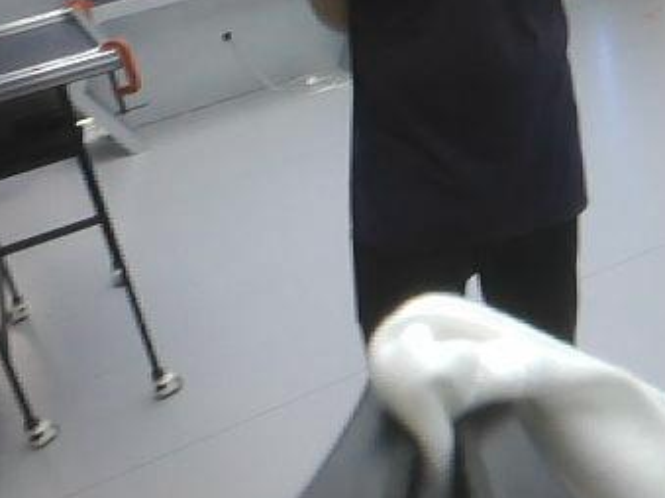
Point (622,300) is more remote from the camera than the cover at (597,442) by 2.70 m.
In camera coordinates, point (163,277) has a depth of 3.89 m.
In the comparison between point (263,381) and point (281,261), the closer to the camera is point (263,381).
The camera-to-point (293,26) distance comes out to 5.81 m.
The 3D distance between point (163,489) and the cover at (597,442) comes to 2.67 m.
